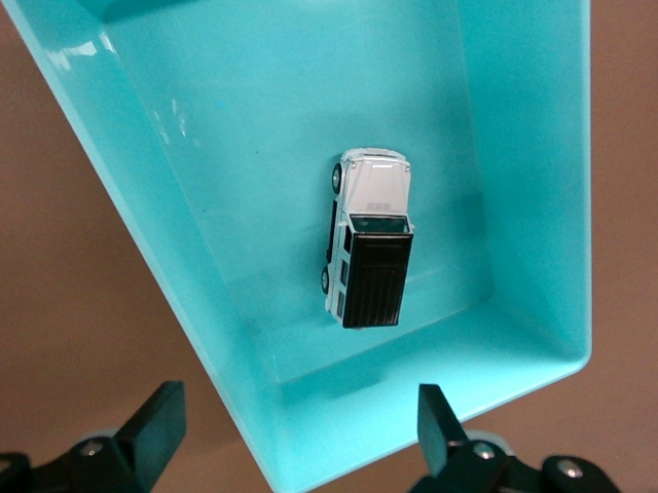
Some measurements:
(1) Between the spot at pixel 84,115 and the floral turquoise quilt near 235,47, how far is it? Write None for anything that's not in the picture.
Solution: None
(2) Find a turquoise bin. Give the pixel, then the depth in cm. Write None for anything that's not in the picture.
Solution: 176,205, 24.5 cm
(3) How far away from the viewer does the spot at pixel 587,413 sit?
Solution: About 46.9 cm
